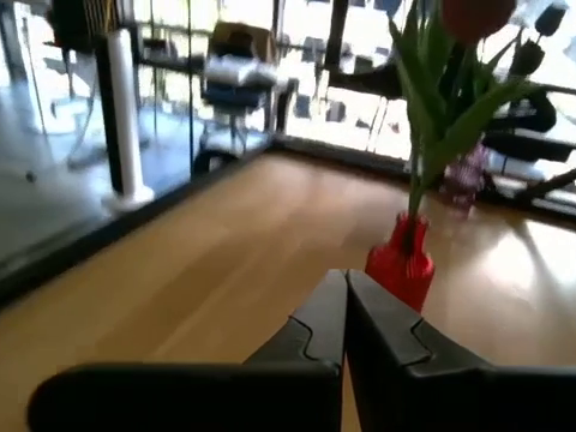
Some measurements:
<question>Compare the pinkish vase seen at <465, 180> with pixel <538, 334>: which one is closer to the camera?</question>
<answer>pixel <538, 334></answer>
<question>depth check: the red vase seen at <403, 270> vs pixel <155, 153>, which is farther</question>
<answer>pixel <155, 153></answer>
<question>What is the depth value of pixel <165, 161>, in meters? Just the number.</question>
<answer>3.019</answer>
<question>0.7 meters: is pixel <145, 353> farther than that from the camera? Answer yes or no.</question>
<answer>No</answer>
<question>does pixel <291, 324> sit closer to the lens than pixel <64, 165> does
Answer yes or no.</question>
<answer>Yes</answer>
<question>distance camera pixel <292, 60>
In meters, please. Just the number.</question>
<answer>3.475</answer>
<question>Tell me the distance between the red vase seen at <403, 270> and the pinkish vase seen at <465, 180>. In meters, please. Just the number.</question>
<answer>0.418</answer>
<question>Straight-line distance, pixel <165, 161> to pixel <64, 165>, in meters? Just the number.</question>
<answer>0.663</answer>
